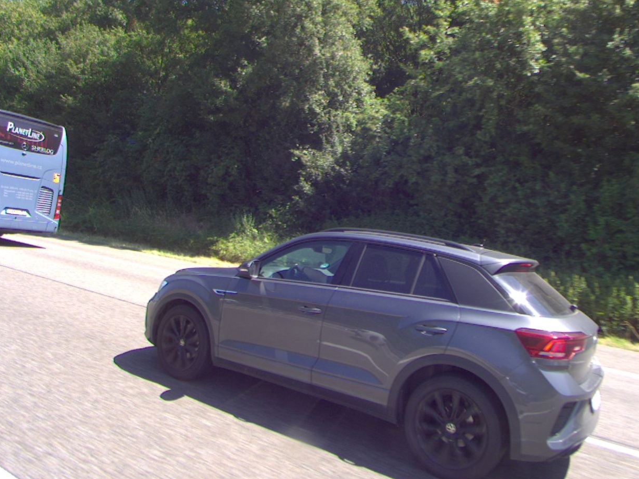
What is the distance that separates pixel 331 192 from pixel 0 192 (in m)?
10.9

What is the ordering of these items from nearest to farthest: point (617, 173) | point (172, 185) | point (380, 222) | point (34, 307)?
point (34, 307) < point (617, 173) < point (380, 222) < point (172, 185)

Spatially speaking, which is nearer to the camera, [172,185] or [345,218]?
[345,218]

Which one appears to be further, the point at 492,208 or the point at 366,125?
the point at 366,125

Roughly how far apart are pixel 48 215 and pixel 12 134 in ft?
6.89

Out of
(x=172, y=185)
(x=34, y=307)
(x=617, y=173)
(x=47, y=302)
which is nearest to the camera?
(x=34, y=307)

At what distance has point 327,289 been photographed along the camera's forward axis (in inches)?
161

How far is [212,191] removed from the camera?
22.7 meters

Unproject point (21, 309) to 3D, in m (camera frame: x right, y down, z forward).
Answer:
(-3.79, 0.86, 6.78)

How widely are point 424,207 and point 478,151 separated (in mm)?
2534

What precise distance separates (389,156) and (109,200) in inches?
630

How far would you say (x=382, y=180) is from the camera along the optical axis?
732 inches

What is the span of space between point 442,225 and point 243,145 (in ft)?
32.0

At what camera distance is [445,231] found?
17309 mm

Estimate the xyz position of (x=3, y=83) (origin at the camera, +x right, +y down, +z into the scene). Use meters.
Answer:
(-21.03, -10.00, 35.43)

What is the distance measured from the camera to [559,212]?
604 inches

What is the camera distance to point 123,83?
28248 mm

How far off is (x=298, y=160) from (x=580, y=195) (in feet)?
36.4

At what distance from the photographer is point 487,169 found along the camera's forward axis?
16188 millimetres

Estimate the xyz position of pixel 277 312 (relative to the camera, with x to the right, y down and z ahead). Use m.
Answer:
(-0.34, 0.57, 4.21)

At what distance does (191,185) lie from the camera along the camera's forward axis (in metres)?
24.4

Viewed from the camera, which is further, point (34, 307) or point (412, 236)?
point (412, 236)

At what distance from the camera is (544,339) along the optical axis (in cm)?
310
